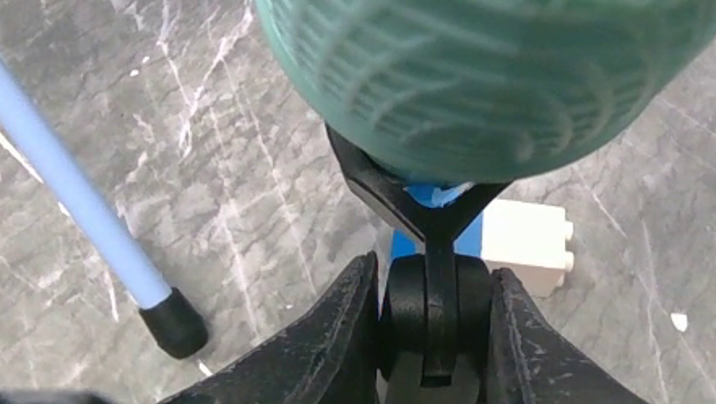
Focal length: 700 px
Question: Which is at a greater distance from the camera, pixel (552,98) or pixel (437,242)?
[1] pixel (437,242) [2] pixel (552,98)
Answer: [1]

Question: Which is at a greater distance from the camera, pixel (362,210) or pixel (354,98)?
[1] pixel (354,98) [2] pixel (362,210)
Answer: [2]

Question: Distance of pixel (354,98) relative to pixel (41,275)?
[1] 28.6 centimeters [2] 13.0 centimeters
Answer: [1]

Question: Measure how far pixel (133,333) and pixel (437,242) are from each other.
[1] 48.4 centimeters [2] 22.2 centimeters
Answer: [2]

Question: I'd like the distance from the camera to pixel (41,275).
[1] 21.6 centimeters [2] 75.5 centimeters [3] 49.8 centimeters [4] 32.8 centimeters
Answer: [4]

Question: If I'm looking through this camera, how far away is pixel (286,203)?
[1] 20.7 centimeters [2] 34.9 centimeters
Answer: [2]

Question: How far away from the viewer does pixel (133,333) sit?
[1] 31.5 centimeters [2] 83.2 centimeters [3] 51.2 centimeters
Answer: [1]

Question: How far from pixel (552,98) is pixel (362,210)?
[1] 13.2 centimeters [2] 58.8 centimeters [3] 27.8 centimeters [4] 124.2 centimeters
Answer: [3]

